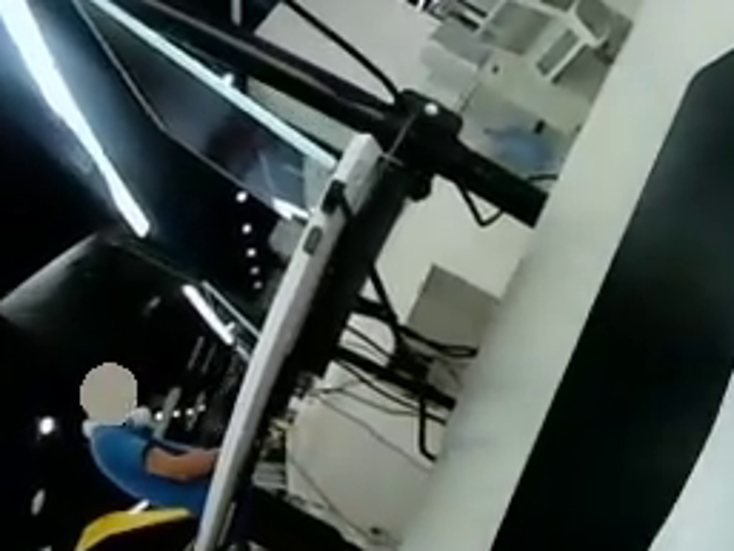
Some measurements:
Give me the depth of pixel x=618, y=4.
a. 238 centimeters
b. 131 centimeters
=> a
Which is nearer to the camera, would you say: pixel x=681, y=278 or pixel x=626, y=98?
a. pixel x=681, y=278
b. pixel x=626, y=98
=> a
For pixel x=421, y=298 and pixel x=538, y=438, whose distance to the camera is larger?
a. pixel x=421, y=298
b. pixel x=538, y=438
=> a
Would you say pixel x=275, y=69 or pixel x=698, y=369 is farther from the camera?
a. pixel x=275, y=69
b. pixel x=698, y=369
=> a
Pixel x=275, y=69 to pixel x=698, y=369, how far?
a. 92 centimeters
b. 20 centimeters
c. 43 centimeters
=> c
